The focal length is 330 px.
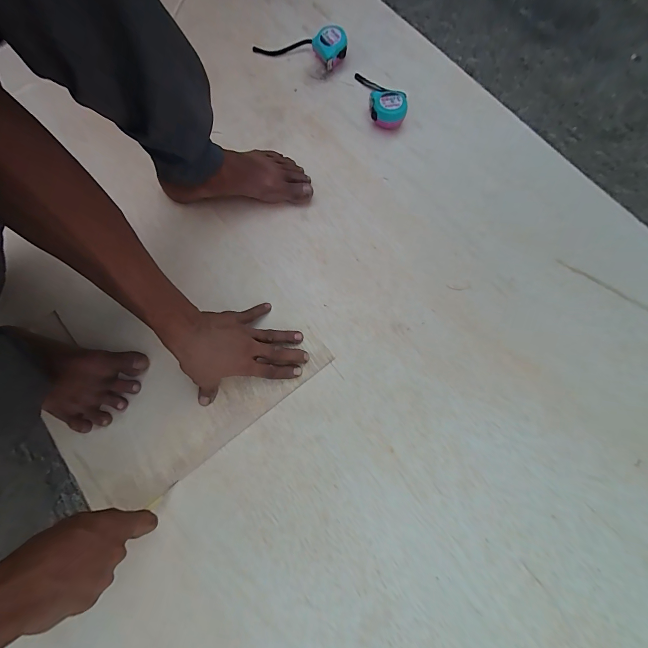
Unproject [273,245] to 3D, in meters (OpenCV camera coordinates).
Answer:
(-0.081, -0.123, 0.525)

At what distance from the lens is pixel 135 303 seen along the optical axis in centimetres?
31.8

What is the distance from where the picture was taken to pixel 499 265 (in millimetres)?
533

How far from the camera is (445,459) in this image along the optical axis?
1.484ft

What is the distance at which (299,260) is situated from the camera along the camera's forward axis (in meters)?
0.524

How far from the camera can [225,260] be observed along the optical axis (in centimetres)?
51.9

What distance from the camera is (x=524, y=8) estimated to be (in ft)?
2.378

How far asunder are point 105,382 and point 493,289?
0.575m

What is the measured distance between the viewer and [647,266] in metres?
0.541

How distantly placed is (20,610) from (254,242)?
468 millimetres

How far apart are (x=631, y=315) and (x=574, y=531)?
312 mm

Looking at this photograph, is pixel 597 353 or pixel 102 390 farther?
pixel 597 353

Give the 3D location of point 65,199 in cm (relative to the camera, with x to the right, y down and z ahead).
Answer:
(-20.5, -9.8, 25.7)

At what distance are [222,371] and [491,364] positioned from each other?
375mm

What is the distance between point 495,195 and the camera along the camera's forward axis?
0.578m

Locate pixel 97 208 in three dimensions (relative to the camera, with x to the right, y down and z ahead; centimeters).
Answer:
(-19.7, -10.0, 28.3)

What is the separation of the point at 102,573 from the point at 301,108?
710 mm

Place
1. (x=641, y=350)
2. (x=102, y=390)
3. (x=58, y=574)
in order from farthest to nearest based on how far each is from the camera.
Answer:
(x=641, y=350)
(x=102, y=390)
(x=58, y=574)

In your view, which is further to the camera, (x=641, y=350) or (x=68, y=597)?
(x=641, y=350)

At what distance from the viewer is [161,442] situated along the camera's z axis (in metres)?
0.443

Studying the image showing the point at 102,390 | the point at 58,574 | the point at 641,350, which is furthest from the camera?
the point at 641,350

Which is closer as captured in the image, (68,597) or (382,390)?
(68,597)

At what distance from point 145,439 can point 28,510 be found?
7.21 inches
